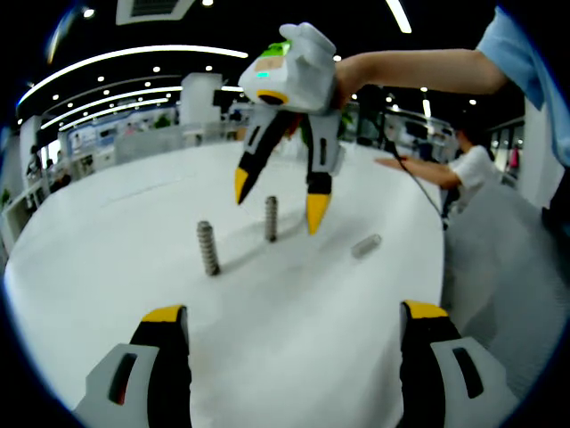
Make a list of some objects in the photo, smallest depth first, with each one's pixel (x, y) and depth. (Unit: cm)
metal spring: [205, 234]; 15.1 cm
metal spring: [271, 201]; 21.0 cm

